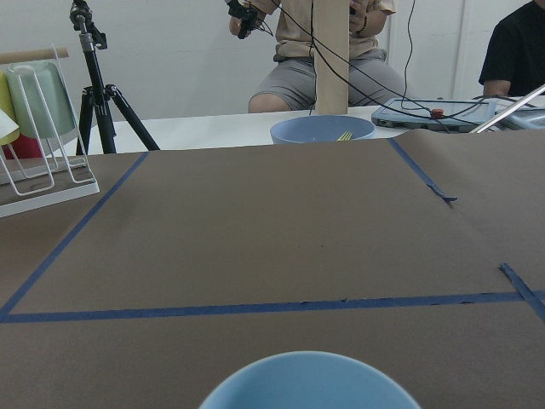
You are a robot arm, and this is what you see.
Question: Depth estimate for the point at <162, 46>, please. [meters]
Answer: 2.335 meters

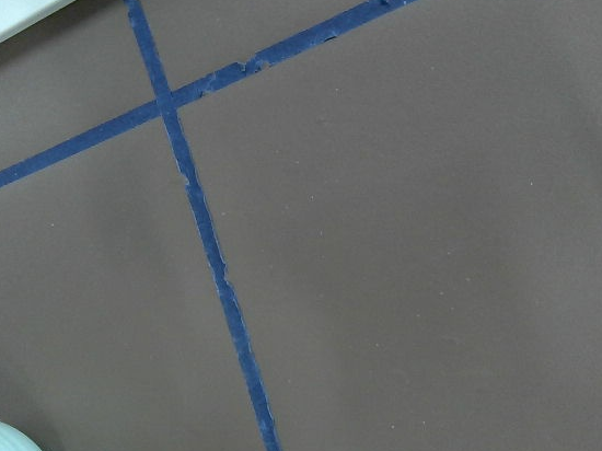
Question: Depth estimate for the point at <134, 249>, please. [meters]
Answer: 0.296 meters

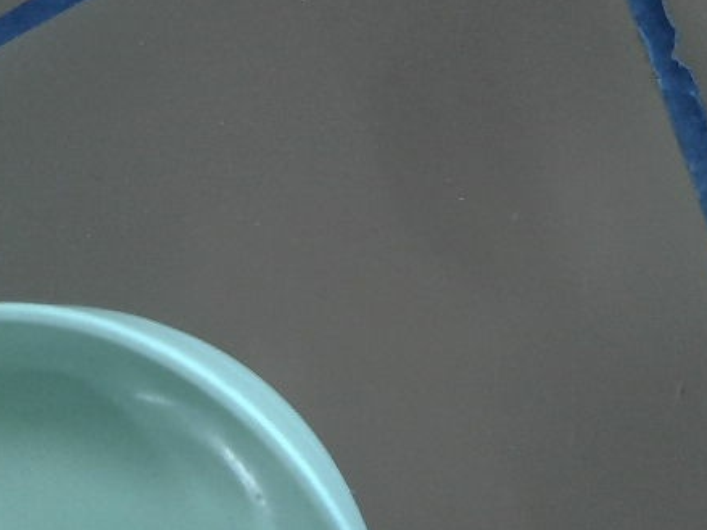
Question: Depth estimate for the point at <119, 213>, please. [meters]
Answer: 0.284 meters

